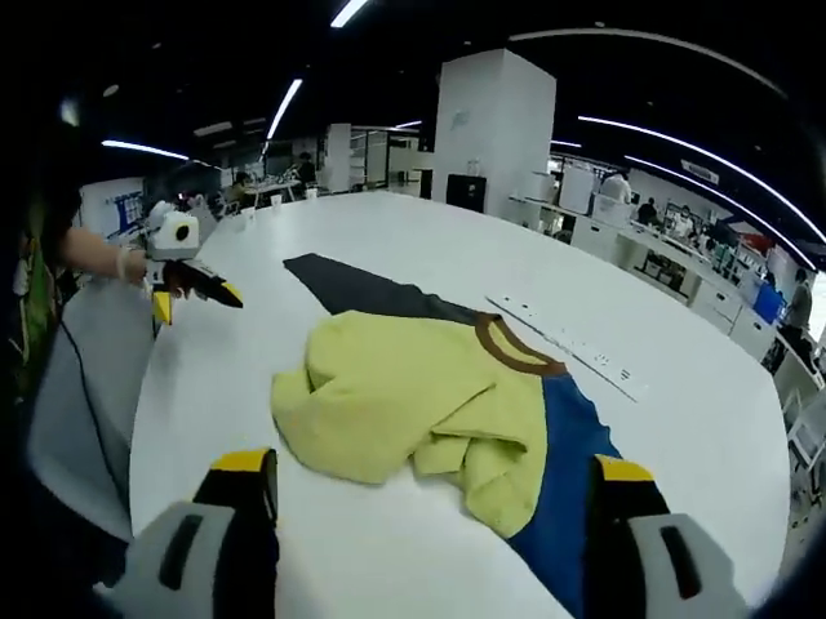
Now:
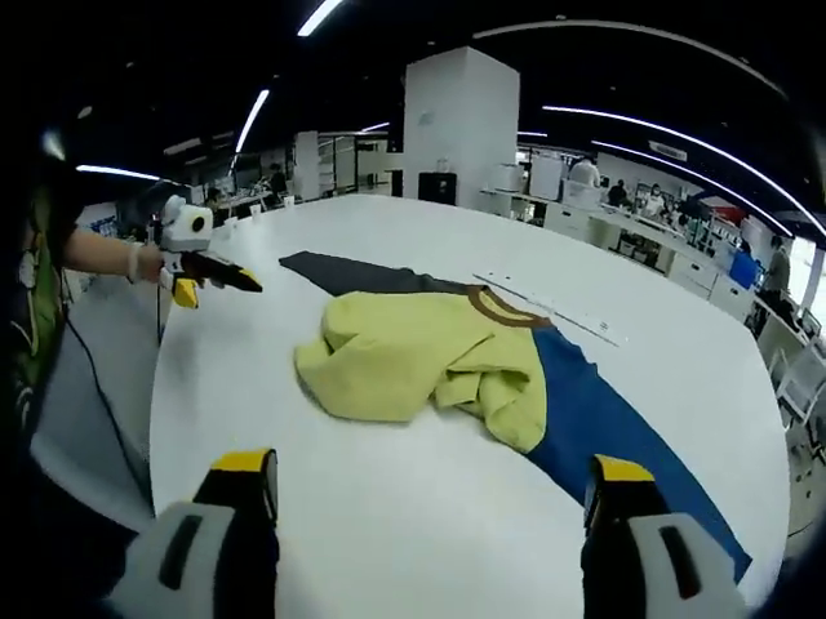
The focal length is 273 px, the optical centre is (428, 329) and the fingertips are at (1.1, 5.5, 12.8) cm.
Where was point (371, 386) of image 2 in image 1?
[346, 436]
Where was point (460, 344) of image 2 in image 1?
[452, 398]
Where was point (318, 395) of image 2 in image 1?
[288, 439]
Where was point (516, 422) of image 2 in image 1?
[502, 500]
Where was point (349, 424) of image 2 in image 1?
[319, 477]
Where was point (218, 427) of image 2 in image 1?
[190, 454]
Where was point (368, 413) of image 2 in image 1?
[339, 468]
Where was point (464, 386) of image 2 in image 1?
[448, 452]
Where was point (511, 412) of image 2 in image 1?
[499, 487]
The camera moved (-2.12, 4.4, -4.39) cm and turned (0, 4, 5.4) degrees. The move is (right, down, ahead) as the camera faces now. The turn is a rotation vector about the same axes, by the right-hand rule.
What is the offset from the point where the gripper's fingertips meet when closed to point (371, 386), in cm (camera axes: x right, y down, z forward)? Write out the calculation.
Same point in image 1: (346, 436)
Lens distortion: too large to triangulate
Estimated depth ≈ 23.7 cm
Right of the camera ≈ -5.1 cm
Down from the camera ≈ 5.1 cm
Offset = (right, down, depth) - fingertips = (-5.1, 5.1, 23.7) - (1.1, 5.5, 12.8) = (-6.2, -0.4, 10.9) cm
Would closing now pinch that exact spot? no
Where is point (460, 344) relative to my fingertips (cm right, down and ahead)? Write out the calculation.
Same point in image 1: (452, 398)
Lens distortion: small
With the camera's turn undone = (452, 398) rotated by (0, -4, -5.4) degrees = (439, 396)
Parallax in y = 396 - 344 = 52 px
Pixels from centre = 396 - 329 = 67 px
Depth = (focal length · move down - pixels from centre · move ahead) / parallax = (273 · 4.4 - 67 · (-4.39)) / 52 = (1201.2 - (-294.13)) / 52 = 1495.33 / 52 = 28.8 cm
Right of the camera = (x - centre x) · depth / focal length = (460 - 428) · 28.8 / 273 = 3.4 cm
Down from the camera = (y - centre y) · depth / focal length = (344 - 329) · 28.8 / 273 = 1.6 cm
Offset = (right, down, depth) - fingertips = (3.4, 1.6, 28.8) - (1.1, 5.5, 12.8) = (2.3, -3.9, 16.0) cm
Would closing now pinch that exact spot? no
